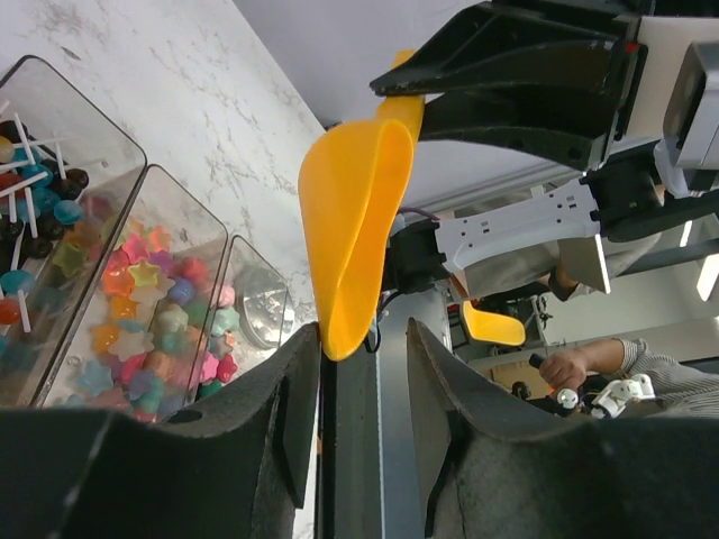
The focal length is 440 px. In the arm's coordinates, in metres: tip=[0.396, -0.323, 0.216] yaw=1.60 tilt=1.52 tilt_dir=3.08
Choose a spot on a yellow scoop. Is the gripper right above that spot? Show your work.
Yellow scoop: at (355, 171)
Where the gripper would land: (26, 410)
Offset right in the picture ≈ -0.007 m (as if seen from straight overhead; perspective puts the point's pixel right of the landing spot)
Offset up in the picture ≈ 0.067 m
Picture right, in the arm's axes = (cos(yaw), sin(yaw)) = (cos(1.60), sin(1.60)) = (-0.029, 1.000)
Picture up, in the arm's axes = (-sin(yaw), cos(yaw)) = (-1.000, -0.029)
Move = offset right × picture right + offset up × picture up = -0.007 × (-0.029, 1.000) + 0.067 × (-1.000, -0.029) = (-0.067, -0.009) m
Goal = tip + move = (0.396, -0.323) + (-0.067, -0.009) = (0.329, -0.332) m
Distance to move = √((-0.067)² + (-0.009)²) = 0.068 m
Lined up (within 0.02 m)? 0.068 ≥ 0.02, so no
